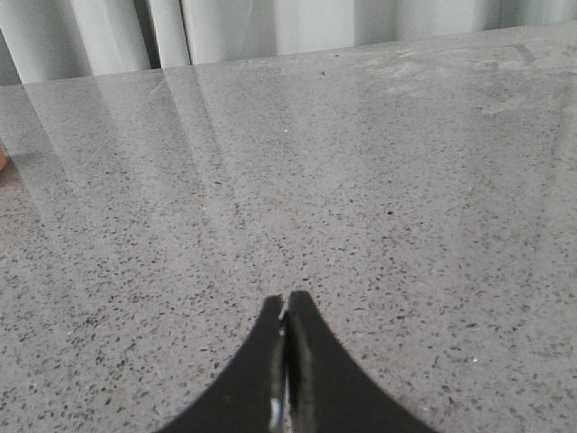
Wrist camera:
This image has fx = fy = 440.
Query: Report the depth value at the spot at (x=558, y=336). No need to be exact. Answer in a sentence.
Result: That's 17 cm.
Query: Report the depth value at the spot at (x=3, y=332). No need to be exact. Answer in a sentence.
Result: That's 21 cm.
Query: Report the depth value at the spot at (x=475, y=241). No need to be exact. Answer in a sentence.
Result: That's 23 cm.
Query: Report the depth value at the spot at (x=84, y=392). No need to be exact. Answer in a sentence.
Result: That's 18 cm.
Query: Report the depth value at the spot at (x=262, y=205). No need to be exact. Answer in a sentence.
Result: That's 28 cm.
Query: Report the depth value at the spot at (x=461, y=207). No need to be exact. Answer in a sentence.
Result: That's 25 cm.
